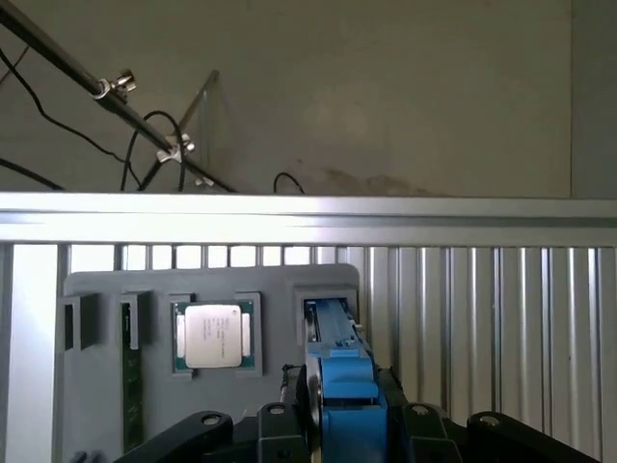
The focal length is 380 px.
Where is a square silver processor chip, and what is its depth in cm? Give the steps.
Pixel: (213, 325)
Opposite edges: (212, 305), (212, 367)
Size in pixels = 367 - 305 = 62 px
Physical size ≈ 4.2 cm
Distance from the camera = focal length · physical size / size in pixels = 380 · 4.2 / 62 = 25.7 cm
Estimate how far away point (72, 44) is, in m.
1.120
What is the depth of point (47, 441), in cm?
26.3
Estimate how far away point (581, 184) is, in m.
1.164
